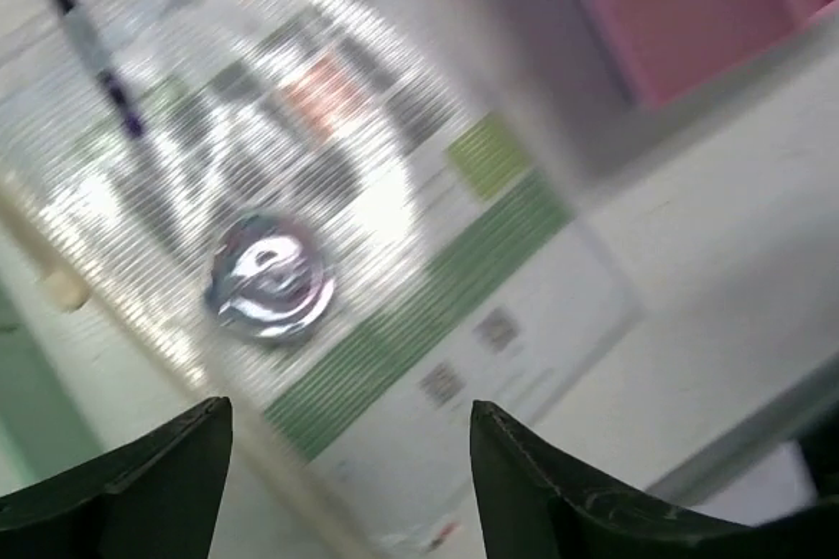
**Question:** Figure out the distance from the fingertips to the pink plastic drawer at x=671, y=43.
**Answer:** Approximately 23.1 cm.

**Question:** distance gripper fingertips→the blue pen?
**Answer:** Approximately 24.1 cm.

